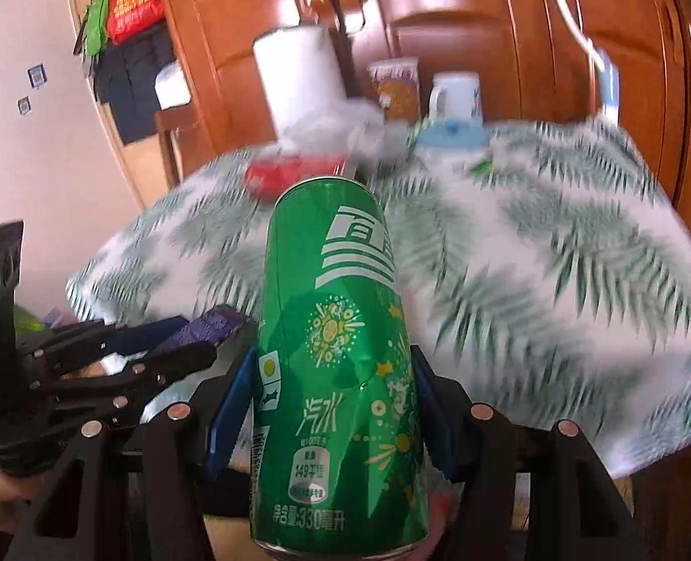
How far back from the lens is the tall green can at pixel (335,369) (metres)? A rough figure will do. The tall green can at pixel (335,369) sits about 0.08 metres away.
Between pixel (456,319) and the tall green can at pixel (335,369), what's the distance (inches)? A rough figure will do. Just about 4 inches.
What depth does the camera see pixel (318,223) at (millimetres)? Depth: 112 millimetres.
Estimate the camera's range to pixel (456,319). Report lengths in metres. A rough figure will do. Looks like 0.17 metres.
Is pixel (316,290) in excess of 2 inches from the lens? Yes.
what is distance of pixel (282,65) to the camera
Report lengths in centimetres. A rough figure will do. The depth is 40 centimetres.
